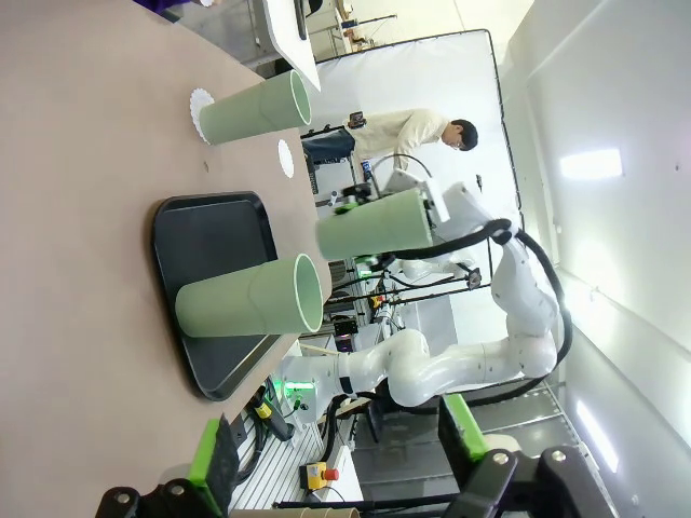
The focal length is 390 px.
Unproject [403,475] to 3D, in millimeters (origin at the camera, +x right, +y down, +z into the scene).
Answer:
(496, 1586, 2680)

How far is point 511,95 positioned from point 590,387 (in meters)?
2.940

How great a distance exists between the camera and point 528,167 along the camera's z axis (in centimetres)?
356.2

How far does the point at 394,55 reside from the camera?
9.513ft

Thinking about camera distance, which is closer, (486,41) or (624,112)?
(624,112)

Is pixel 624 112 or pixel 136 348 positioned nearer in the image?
pixel 136 348

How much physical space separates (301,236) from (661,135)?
241.7 cm

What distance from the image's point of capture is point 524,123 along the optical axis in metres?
3.452

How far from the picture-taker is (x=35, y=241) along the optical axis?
244mm

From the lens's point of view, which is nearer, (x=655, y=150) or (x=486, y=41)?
(x=655, y=150)

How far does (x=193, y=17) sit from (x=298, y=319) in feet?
7.245

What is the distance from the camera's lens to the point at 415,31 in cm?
319.4

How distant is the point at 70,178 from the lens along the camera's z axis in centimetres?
28.9

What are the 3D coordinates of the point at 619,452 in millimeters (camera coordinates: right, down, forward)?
(2431, 1602, 2496)

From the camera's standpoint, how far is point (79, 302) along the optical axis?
0.286m

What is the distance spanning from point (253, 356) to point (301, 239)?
0.451 metres

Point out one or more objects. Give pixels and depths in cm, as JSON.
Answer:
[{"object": "white coaster", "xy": [195, 109], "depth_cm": 53.4}]

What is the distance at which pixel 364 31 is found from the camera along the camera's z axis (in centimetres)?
318.4
